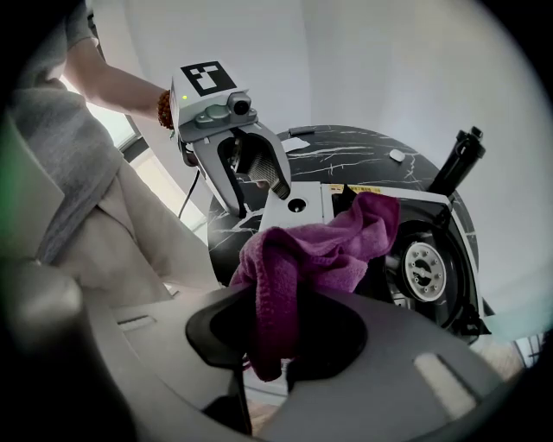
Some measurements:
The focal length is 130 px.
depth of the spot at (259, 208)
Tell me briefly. Maybe 28.5 centimetres.
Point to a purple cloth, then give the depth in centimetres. (333, 245), 10.8 centimetres
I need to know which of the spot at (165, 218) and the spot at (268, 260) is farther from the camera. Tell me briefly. The spot at (165, 218) is more distant.
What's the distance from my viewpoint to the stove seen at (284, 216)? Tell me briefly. That's 16.0 centimetres.
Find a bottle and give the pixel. I can't tell, because I don't see any bottle.
